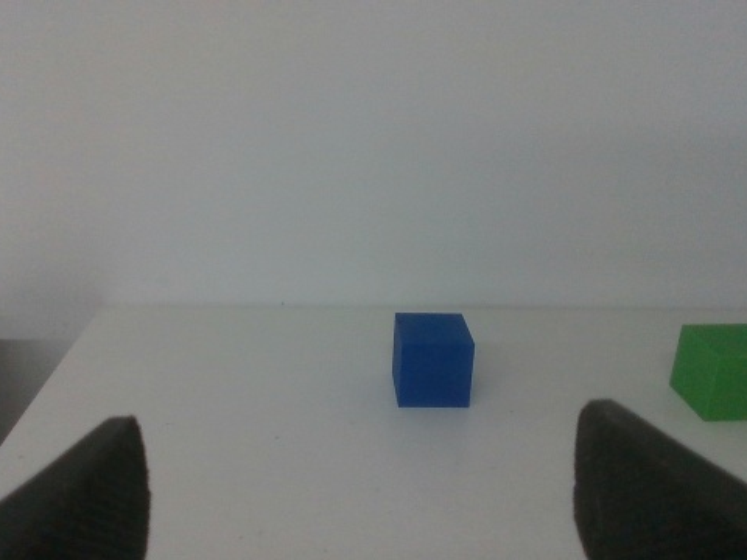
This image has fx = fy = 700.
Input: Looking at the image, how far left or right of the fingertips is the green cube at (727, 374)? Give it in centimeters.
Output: 25.2 centimeters to the right
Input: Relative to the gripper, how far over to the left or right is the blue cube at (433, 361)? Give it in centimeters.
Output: 5.8 centimeters to the right
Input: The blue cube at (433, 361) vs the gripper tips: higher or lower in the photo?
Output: Higher
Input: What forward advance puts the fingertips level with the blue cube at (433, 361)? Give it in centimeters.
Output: Around 32.9 centimeters
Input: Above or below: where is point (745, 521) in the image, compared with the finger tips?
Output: Below
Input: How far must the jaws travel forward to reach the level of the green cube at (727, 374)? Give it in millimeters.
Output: Around 311 millimeters
